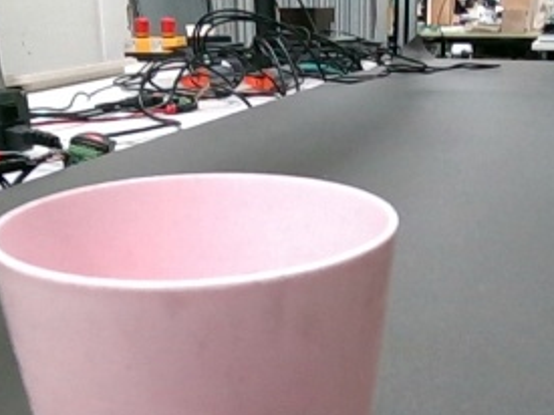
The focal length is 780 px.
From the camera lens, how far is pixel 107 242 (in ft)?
0.57

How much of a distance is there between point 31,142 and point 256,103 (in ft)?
1.40

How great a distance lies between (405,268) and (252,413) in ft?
0.84

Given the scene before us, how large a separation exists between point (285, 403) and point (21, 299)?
45 millimetres

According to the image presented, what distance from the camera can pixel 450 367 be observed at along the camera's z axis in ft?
0.87

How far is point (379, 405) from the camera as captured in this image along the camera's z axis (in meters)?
0.24

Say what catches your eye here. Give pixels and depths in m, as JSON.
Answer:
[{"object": "cup", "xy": [198, 387], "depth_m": 0.119}]

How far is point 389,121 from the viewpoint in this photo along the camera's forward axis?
84.5 cm

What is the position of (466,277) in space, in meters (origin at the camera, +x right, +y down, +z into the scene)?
(0.088, 0.032, 0.356)

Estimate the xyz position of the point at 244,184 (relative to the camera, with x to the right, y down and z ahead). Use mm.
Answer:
(-7, -5, 182)

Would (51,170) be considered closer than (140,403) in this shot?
No

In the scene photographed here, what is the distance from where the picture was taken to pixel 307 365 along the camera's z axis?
124 millimetres

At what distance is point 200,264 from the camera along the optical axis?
0.600 ft

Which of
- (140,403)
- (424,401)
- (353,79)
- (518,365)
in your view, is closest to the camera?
(140,403)

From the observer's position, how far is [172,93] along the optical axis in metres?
1.05

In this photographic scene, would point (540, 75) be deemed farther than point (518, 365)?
Yes

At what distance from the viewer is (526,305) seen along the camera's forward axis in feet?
1.05

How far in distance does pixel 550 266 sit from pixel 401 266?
72mm
